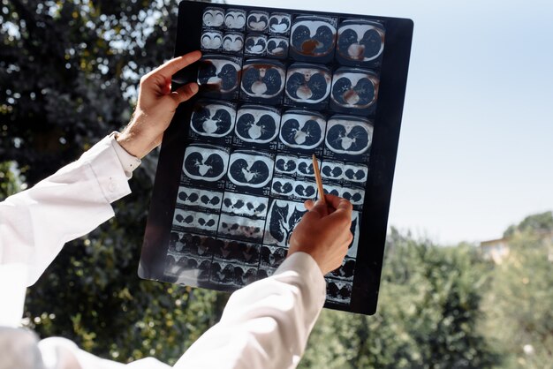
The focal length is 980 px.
From the viewpoint of this photo, the coat cuff near [108, 169] is 1.57 m away.
From the lens, the spot at [332, 54] is about 1.53 m away.
Measured point to point, the coat cuff near [108, 169] and the pen near [318, 178] are 0.38 m apart.
The distance from the camera to the pen is 1.38 m.
From the viewpoint of this photo, the spot at [212, 193] is 1.54 m away.
